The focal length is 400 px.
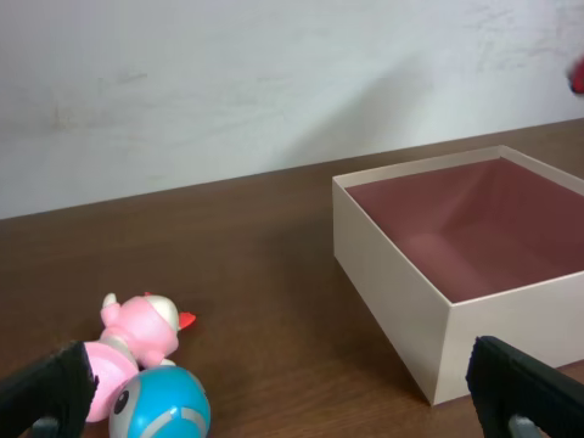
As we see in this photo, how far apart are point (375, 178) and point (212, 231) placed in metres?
0.21

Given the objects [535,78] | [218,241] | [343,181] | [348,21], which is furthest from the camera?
[535,78]

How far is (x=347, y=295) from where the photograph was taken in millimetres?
374

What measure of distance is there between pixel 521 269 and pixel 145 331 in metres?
0.34

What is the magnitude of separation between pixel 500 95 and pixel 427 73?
0.505 ft

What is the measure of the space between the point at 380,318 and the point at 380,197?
13.3 centimetres

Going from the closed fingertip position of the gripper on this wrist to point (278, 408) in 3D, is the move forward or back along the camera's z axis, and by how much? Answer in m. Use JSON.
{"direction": "forward", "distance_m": 0.182}

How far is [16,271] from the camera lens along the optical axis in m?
0.45

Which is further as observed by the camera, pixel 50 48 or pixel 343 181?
pixel 50 48

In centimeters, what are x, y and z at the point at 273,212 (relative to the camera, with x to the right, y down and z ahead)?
(-2.5, -0.9, 52.7)

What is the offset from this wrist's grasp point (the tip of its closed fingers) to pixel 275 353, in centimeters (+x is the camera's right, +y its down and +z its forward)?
(-1.1, 7.5, 22.5)

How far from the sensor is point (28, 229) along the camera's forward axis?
54.0cm

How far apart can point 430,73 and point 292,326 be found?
0.49 metres

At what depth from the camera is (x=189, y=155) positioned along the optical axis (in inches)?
23.67

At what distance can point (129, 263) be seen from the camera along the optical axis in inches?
17.70

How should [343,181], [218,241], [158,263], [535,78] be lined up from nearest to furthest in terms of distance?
[343,181] → [158,263] → [218,241] → [535,78]

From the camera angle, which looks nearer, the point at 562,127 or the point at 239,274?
the point at 239,274

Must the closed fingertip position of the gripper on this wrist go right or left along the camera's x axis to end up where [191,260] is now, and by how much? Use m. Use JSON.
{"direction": "left", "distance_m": 0.110}

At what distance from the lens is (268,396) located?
0.936 ft

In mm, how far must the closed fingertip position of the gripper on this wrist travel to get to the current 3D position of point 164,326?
239

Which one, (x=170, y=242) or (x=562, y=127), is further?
(x=562, y=127)

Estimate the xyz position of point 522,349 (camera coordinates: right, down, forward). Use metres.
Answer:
(0.157, 0.089, 0.269)

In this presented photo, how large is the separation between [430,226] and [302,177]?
23.5 centimetres

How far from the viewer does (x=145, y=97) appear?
0.55m

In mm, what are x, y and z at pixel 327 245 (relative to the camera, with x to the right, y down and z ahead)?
(41, 30, 450)

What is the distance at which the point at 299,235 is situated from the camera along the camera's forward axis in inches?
18.63

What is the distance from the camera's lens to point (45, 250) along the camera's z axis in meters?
0.49
